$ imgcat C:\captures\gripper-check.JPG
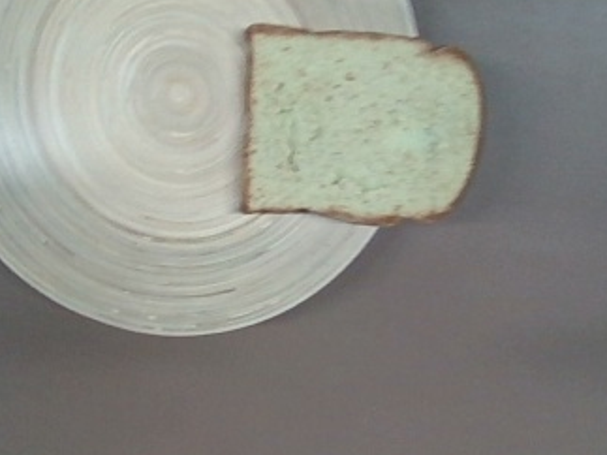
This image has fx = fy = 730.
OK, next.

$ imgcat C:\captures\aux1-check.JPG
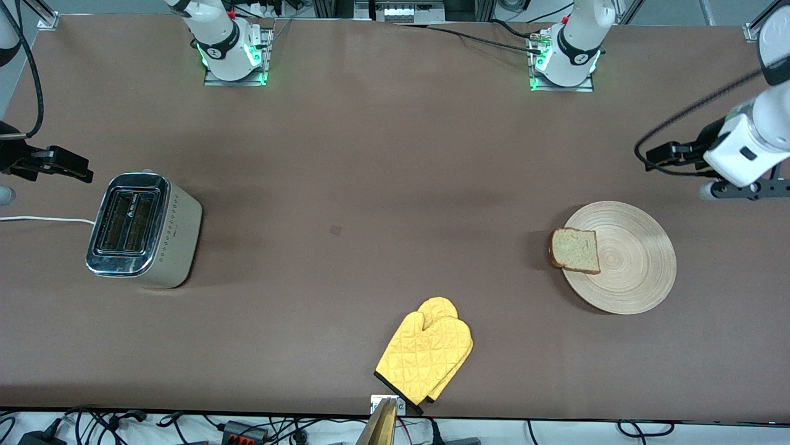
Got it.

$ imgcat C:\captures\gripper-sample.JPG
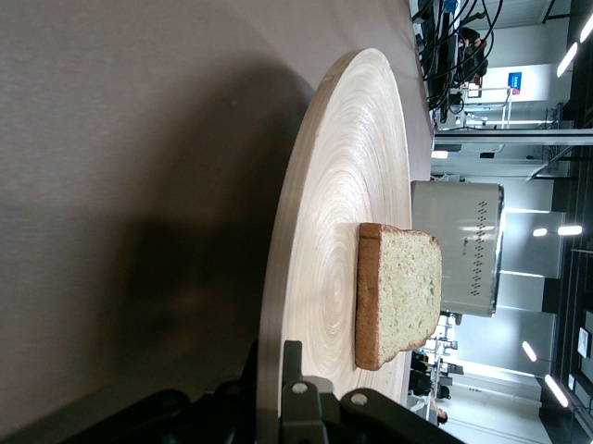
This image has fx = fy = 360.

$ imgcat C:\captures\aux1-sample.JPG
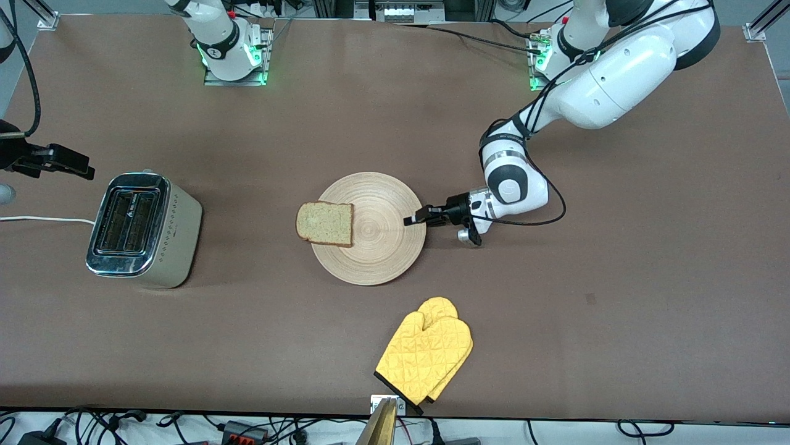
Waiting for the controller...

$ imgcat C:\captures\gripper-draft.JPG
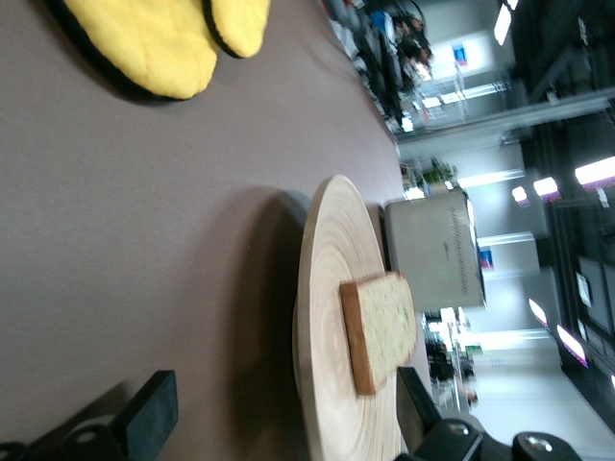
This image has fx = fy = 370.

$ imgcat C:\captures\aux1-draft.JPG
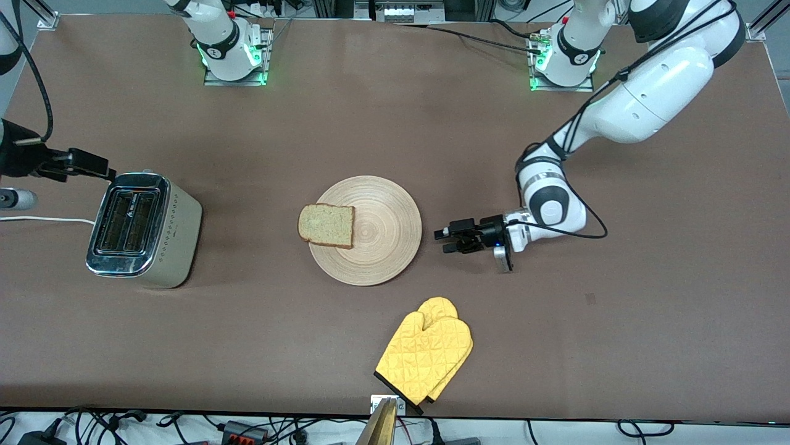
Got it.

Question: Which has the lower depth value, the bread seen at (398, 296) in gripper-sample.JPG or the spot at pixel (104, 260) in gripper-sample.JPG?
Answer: the spot at pixel (104, 260) in gripper-sample.JPG

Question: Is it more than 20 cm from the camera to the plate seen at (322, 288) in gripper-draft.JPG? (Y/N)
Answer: Y

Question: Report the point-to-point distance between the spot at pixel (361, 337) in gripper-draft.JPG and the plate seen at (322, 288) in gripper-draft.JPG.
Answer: 8 cm

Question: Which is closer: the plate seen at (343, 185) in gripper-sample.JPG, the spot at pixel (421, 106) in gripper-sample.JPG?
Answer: the plate seen at (343, 185) in gripper-sample.JPG

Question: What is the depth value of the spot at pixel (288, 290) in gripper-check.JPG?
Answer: 48 cm

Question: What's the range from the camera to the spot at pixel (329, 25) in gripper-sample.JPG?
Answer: 27 cm

